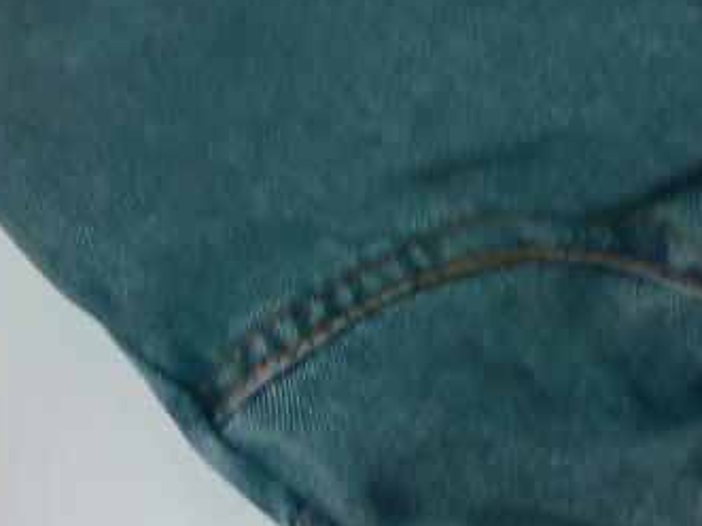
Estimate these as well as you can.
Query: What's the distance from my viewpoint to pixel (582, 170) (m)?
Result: approx. 0.227 meters
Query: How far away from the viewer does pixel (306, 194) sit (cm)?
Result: approx. 24.8 centimeters
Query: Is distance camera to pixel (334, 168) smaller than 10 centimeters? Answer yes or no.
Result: no
